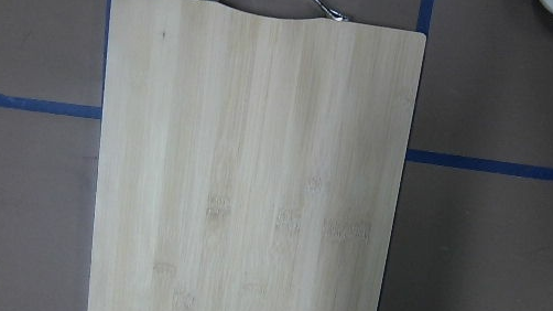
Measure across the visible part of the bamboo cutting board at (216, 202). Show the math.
Real size ≈ 24.0 cm
Opposite edges: (97, 185), (392, 229)
Size in pixels = sqrt((392 - 97)^2 + (229 - 185)^2) = 298 px
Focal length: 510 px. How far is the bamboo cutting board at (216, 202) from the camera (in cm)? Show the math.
Distance = focal length * real size / size in pixels = 510 * 24.0 / 298 = 41.1 cm
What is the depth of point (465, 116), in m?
0.40
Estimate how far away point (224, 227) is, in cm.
41.3
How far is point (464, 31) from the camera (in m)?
0.39
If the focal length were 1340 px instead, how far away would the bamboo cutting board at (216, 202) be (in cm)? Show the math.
Distance = focal length * real size / size in pixels = 1340 * 24.0 / 298 = 107.9 cm
